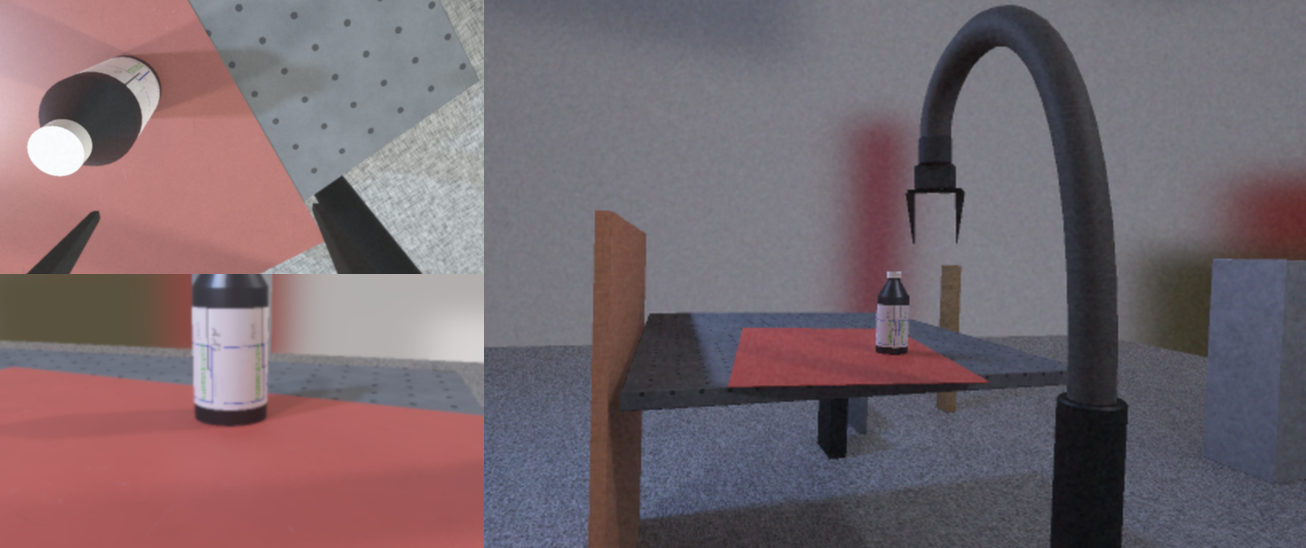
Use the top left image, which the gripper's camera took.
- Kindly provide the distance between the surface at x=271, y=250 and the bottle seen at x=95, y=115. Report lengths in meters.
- 0.305 m.
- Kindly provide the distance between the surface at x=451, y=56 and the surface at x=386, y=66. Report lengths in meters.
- 0.074 m.
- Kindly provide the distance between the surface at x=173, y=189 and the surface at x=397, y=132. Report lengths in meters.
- 0.270 m.
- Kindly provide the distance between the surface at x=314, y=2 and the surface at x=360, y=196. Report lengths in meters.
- 1.004 m.
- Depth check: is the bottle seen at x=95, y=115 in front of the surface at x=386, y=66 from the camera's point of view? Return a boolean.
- True
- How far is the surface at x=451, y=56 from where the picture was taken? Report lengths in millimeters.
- 359 mm.
